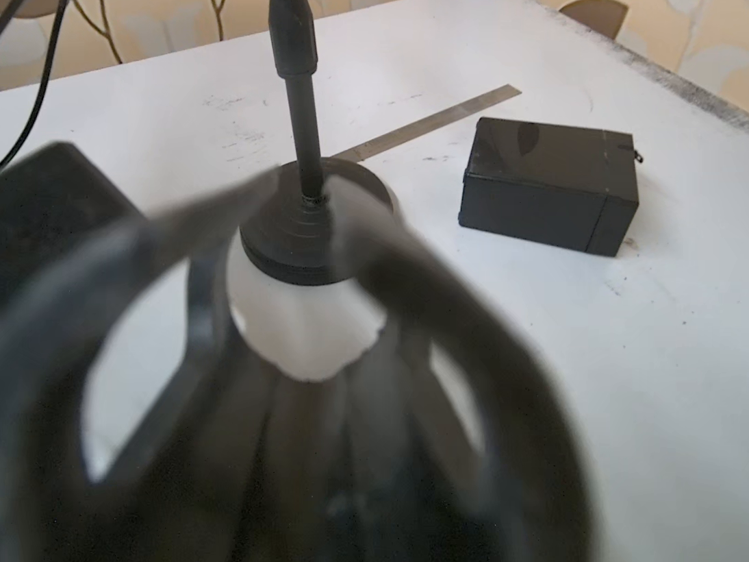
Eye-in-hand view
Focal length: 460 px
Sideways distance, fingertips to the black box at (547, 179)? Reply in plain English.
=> Maybe 14.4 cm right.
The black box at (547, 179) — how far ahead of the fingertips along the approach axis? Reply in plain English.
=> Approx. 21.0 cm.
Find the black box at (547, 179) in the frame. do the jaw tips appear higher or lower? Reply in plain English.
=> The jaw tips are lower in the frame.
